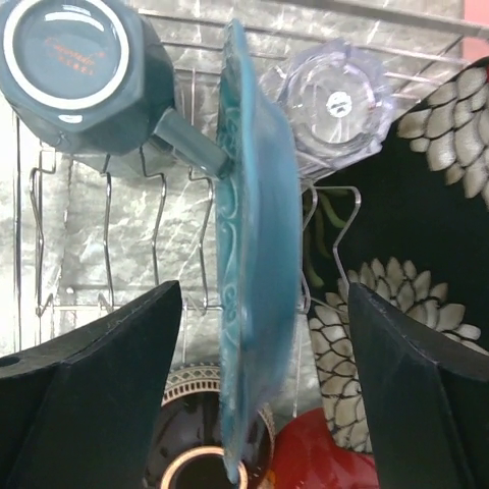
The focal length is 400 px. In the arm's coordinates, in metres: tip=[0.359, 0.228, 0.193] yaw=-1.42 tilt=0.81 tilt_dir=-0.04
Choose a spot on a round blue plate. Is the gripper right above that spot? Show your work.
Round blue plate: pixel (254, 256)
Where the gripper would land: (262, 292)
Error right in the picture ~ -0.007 m
Error up in the picture ~ 0.017 m
Picture right, in the arm's axes = (cos(yaw), sin(yaw)) = (cos(-1.42), sin(-1.42)) = (0.150, -0.989)
Picture up, in the arm's axes = (-sin(yaw), cos(yaw)) = (0.989, 0.150)
Move = error right * picture right + error up * picture up = -0.007 * (0.150, -0.989) + 0.017 * (0.989, 0.150) = (0.016, 0.009) m
New position = tip + move = (0.359, 0.228) + (0.016, 0.009) = (0.375, 0.237) m
Length of the move = sqrt(0.016**2 + 0.009**2) = 0.018 m
Lined up (within 0.02 m)? 0.018 < 0.02, so yes
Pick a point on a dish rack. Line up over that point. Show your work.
Dish rack: pixel (107, 234)
Where the gripper would land: (262, 292)
Error right in the picture ~ -0.091 m
Error up in the picture ~ 0.011 m
Picture right, in the arm's axes = (cos(yaw), sin(yaw)) = (cos(-1.42), sin(-1.42)) = (0.150, -0.989)
Picture up, in the arm's axes = (-sin(yaw), cos(yaw)) = (0.989, 0.150)
Move = error right * picture right + error up * picture up = -0.091 * (0.150, -0.989) + 0.011 * (0.989, 0.150) = (-0.003, 0.092) m
New position = tip + move = (0.359, 0.228) + (-0.003, 0.092) = (0.356, 0.320) m
Length of the move = sqrt((-0.003)**2 + 0.092**2) = 0.092 m
Lined up to begin with (within 0.02 m)? 0.092 >= 0.02, so no
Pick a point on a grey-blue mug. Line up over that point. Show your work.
Grey-blue mug: pixel (80, 71)
Where the gripper would land: (262, 292)
Error right in the picture ~ -0.069 m
Error up in the picture ~ 0.085 m
Picture right, in the arm's axes = (cos(yaw), sin(yaw)) = (cos(-1.42), sin(-1.42)) = (0.150, -0.989)
Picture up, in the arm's axes = (-sin(yaw), cos(yaw)) = (0.989, 0.150)
Move = error right * picture right + error up * picture up = -0.069 * (0.150, -0.989) + 0.085 * (0.989, 0.150) = (0.074, 0.081) m
New position = tip + move = (0.359, 0.228) + (0.074, 0.081) = (0.433, 0.309) m
Length of the move = sqrt(0.074**2 + 0.081**2) = 0.110 m
Lined up to begin with (within 0.02 m)? 0.110 >= 0.02, so no
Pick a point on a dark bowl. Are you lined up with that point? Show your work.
Dark bowl: pixel (188, 448)
Where the gripper would land: (262, 292)
Error right in the picture ~ -0.031 m
Error up in the picture ~ -0.118 m
Picture right, in the arm's axes = (cos(yaw), sin(yaw)) = (cos(-1.42), sin(-1.42)) = (0.150, -0.989)
Picture up, in the arm's axes = (-sin(yaw), cos(yaw)) = (0.989, 0.150)
Move = error right * picture right + error up * picture up = -0.031 * (0.150, -0.989) + (-0.118) * (0.989, 0.150) = (-0.121, 0.013) m
New position = tip + move = (0.359, 0.228) + (-0.121, 0.013) = (0.238, 0.241) m
Length of the move = sqrt((-0.121)**2 + 0.013**2) = 0.122 m
Lined up (within 0.02 m)? 0.122 >= 0.02, so no
